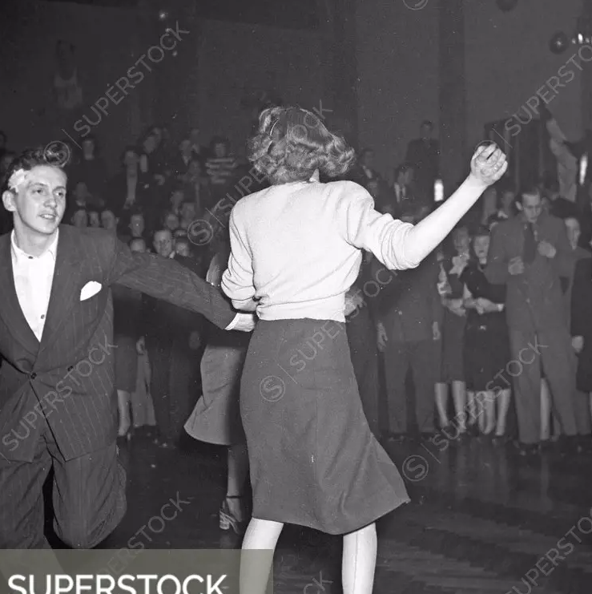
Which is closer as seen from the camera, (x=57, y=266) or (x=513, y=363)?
(x=57, y=266)

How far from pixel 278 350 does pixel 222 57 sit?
11121 mm

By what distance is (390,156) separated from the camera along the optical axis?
12.1m

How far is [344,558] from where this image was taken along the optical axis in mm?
2970

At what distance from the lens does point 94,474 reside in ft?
10.8

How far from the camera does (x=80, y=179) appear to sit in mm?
10856

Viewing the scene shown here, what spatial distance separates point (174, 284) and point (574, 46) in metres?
8.94

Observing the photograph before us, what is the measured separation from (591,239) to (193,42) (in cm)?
763

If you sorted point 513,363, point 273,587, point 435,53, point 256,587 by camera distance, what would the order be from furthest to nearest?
point 435,53, point 513,363, point 273,587, point 256,587

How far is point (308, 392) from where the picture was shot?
2882 mm

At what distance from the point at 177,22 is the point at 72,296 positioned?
10912 millimetres

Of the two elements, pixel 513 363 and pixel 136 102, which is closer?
pixel 513 363

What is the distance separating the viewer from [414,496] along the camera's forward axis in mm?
5805

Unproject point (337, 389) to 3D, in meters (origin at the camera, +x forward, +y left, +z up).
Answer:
(2.90, -0.12, -0.26)

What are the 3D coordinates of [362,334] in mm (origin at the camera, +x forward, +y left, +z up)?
(6142, -404, -229)

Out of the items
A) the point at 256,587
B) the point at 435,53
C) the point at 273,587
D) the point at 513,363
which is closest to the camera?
the point at 256,587

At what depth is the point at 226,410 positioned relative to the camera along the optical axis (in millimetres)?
4550

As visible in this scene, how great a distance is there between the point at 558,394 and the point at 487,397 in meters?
0.67

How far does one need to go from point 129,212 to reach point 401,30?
14.3 feet

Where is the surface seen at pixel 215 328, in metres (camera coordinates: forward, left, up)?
(4.65, 0.37, -0.14)

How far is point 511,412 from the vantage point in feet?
25.3

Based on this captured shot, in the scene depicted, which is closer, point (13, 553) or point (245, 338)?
point (13, 553)

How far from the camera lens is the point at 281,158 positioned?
9.65ft
